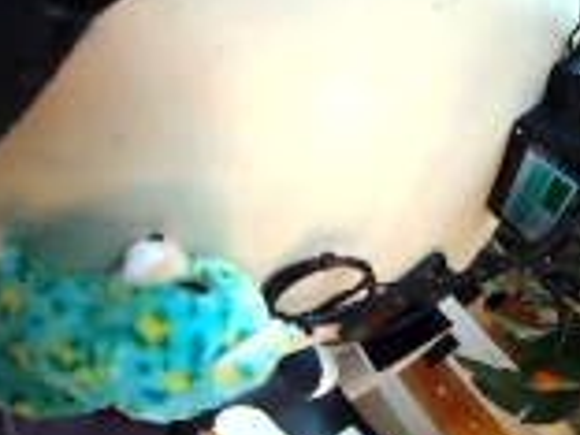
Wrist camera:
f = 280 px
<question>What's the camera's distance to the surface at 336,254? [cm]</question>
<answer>17.6</answer>
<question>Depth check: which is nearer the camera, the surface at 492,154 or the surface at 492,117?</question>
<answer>surface at 492,117</answer>
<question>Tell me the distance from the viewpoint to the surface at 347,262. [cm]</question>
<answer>17.3</answer>
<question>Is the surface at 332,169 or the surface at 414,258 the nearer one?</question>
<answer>surface at 332,169</answer>
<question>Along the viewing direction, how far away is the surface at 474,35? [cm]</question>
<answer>10.8</answer>
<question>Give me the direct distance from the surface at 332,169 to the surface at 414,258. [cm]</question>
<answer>15.2</answer>
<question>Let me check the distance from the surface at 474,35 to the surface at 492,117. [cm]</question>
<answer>7.5</answer>
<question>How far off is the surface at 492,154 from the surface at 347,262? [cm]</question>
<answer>15.1</answer>
